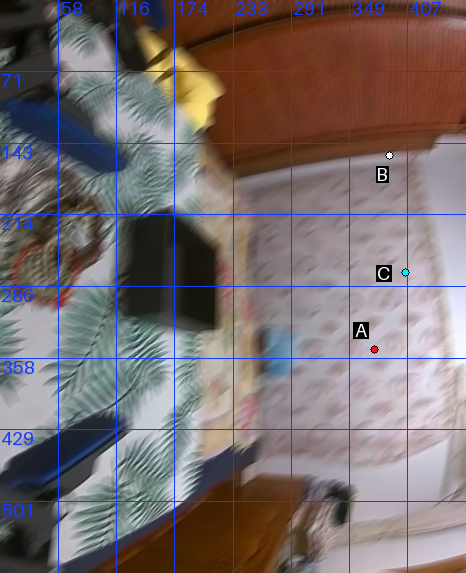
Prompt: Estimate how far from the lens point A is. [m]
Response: 1.93

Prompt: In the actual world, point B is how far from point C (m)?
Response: 1.04

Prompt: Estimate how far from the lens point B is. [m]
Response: 2.11

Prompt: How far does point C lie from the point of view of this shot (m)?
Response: 1.94

